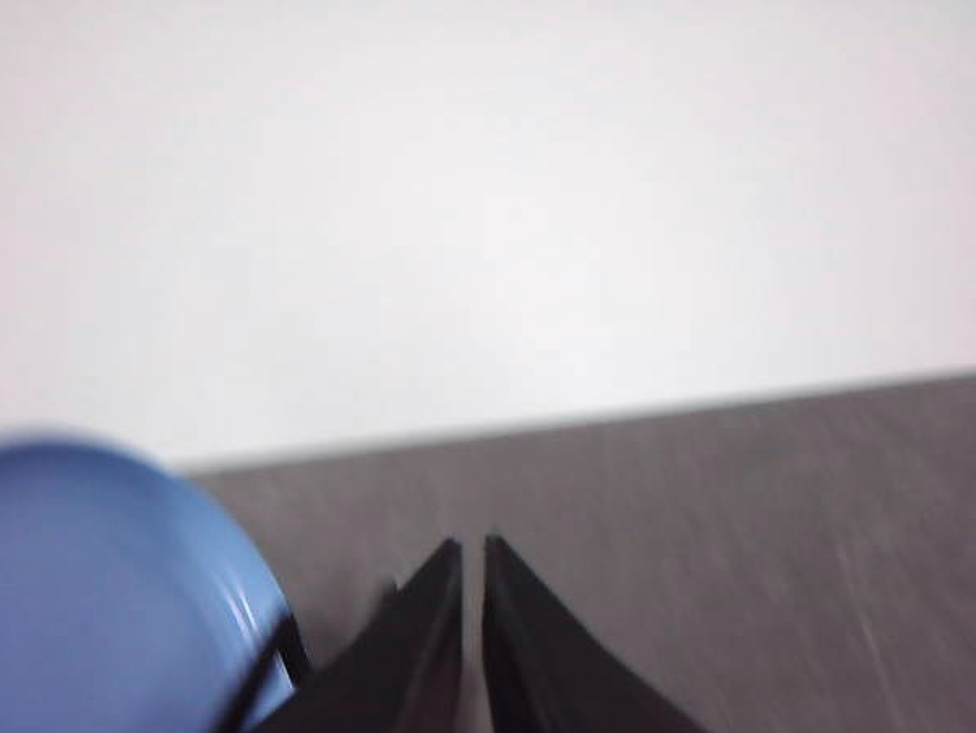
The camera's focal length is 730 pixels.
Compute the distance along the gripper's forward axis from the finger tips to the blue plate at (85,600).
Looks like 6.8 inches.
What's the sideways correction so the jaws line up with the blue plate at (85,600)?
Just about 6.9 inches to the left.
